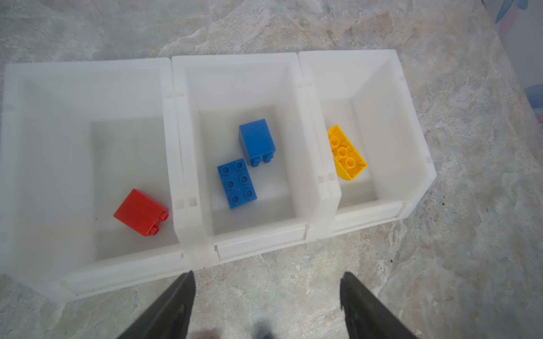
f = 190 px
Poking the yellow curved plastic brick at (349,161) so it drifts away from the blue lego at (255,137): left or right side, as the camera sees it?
left
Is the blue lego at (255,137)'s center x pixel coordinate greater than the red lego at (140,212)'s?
yes
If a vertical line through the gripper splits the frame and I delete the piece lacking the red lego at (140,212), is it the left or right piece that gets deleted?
right
